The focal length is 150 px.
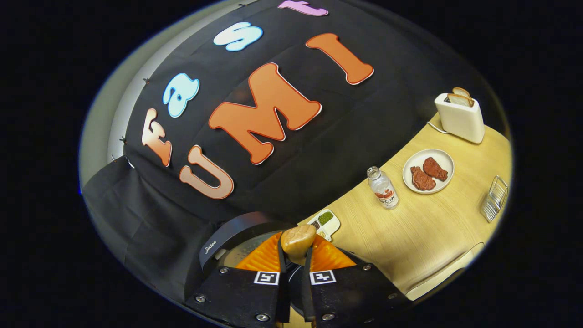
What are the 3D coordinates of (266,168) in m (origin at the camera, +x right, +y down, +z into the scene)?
(-0.107, 0.009, 0.592)

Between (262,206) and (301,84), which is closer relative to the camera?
(301,84)

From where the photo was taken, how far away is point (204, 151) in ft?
1.804

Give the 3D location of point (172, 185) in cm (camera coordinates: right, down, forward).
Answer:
(-74.4, 13.1, 66.2)

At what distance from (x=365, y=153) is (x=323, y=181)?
0.231 meters

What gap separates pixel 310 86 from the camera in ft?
1.415

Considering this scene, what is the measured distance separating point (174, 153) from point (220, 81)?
0.464 meters

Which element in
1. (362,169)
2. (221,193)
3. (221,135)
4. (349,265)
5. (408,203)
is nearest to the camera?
(349,265)

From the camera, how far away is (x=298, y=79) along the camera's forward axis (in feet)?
1.370

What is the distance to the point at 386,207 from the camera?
38.4cm

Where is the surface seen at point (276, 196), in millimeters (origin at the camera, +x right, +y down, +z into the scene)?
(-76, 159, 673)

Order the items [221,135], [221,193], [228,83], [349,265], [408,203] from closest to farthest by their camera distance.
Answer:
1. [349,265]
2. [408,203]
3. [228,83]
4. [221,135]
5. [221,193]

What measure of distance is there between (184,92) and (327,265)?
0.739m

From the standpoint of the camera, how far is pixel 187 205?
0.731 m

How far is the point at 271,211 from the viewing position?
735 mm

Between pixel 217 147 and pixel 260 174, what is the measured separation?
22.8 cm

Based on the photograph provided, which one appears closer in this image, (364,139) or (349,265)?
(349,265)

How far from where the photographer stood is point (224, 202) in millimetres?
709

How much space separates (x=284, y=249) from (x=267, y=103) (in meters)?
0.489

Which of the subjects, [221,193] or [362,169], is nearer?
[362,169]

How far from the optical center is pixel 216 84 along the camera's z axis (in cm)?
41.0

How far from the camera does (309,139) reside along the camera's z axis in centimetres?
52.9

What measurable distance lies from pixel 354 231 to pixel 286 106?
545 mm
